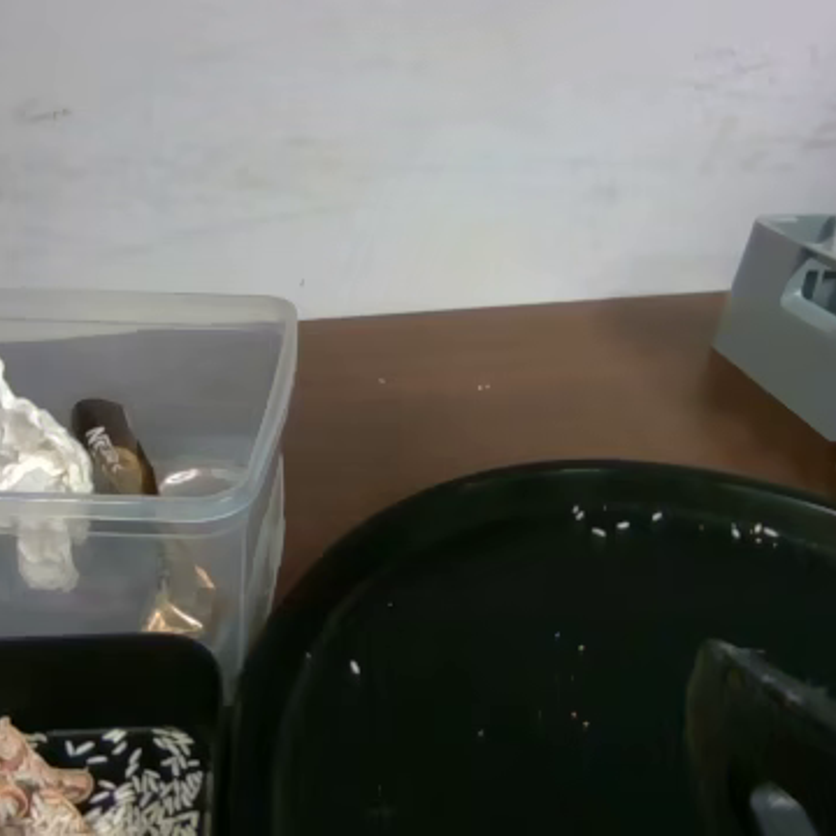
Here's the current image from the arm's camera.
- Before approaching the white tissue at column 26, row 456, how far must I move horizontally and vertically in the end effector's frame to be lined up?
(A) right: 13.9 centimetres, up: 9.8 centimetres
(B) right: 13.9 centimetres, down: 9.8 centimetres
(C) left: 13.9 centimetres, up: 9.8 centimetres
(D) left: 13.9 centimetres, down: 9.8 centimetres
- D
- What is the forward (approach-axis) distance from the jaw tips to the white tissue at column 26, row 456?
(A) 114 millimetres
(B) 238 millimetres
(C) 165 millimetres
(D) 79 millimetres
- B
